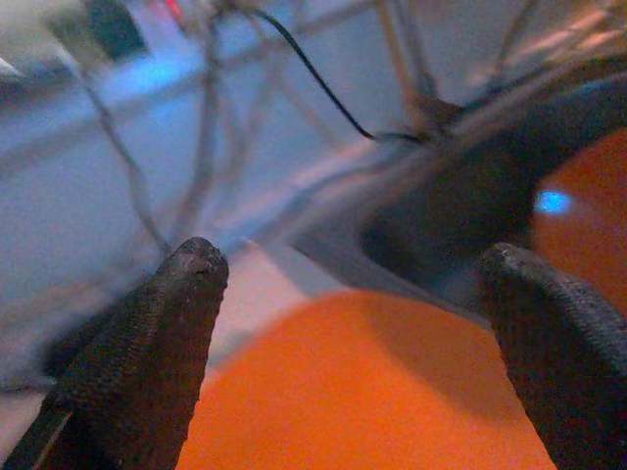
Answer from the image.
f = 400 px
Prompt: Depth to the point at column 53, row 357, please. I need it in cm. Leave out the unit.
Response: 38.6

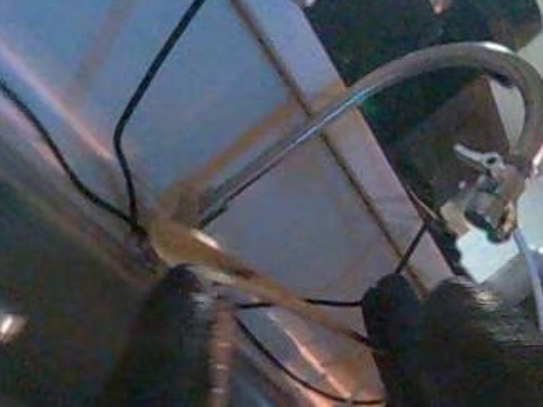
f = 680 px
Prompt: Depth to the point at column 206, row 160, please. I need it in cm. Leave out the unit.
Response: 61.4

